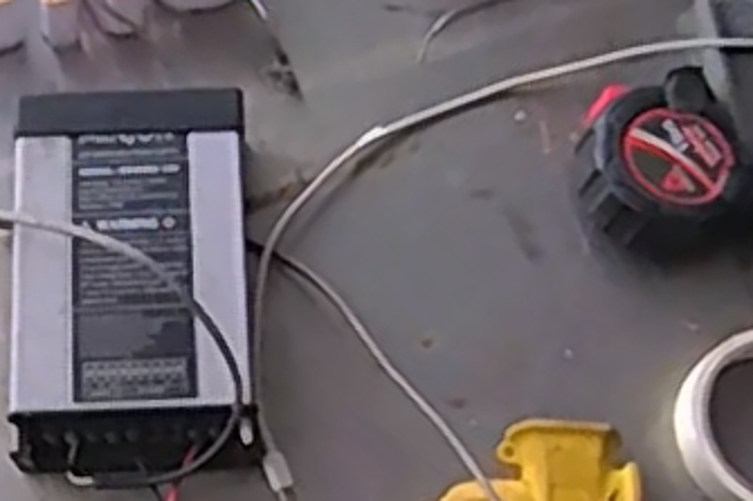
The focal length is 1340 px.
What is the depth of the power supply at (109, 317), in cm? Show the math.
Endpoints: (135, 89), (135, 478)
True size ≈ 18.5 cm
Size in pixels = 478 − 89 = 389 px
Depth = focal length × true size ÷ size in pixels = 1340 × 18.5 ÷ 389 = 63.7 cm
